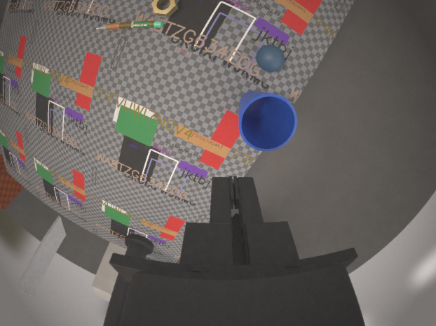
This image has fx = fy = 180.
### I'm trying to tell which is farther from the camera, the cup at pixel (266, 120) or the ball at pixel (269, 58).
The cup.

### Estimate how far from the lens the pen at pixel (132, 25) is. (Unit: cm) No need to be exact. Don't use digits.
Eighteen centimetres.

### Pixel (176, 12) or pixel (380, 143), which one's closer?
Pixel (176, 12).

